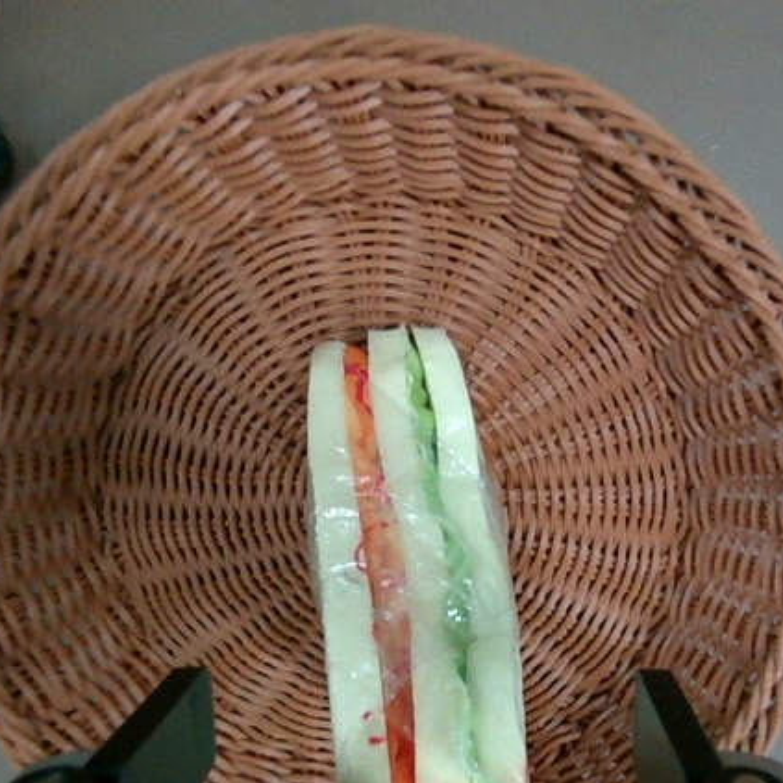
How far left or right should I steer the arm to line up with the basket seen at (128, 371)? Tell me briefly.
Maybe 116 millimetres to the left.
Figure out if the end effector must move up or down in its own image frame to point at the basket. Tell me briefly.
Up, toward the basket.
How much distance separates the camera from the basket? Tell me briefly.
The camera is 260 millimetres from the basket.
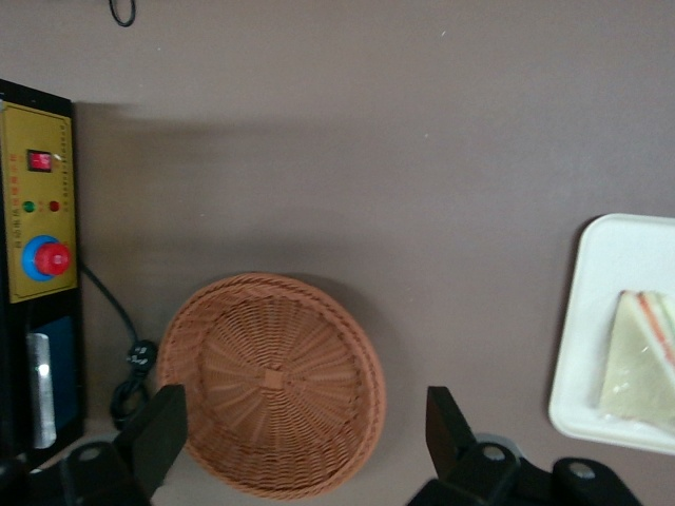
How far left or right should I steer the arm to line up with the round reddish-brown woven wicker basket seen at (272, 382)? Tell me briefly.
Maybe 75 millimetres to the left.
How much distance separates the camera from the round reddish-brown woven wicker basket seen at (272, 382)? Use a full sentence.
The camera is 537 millimetres from the round reddish-brown woven wicker basket seen at (272, 382).
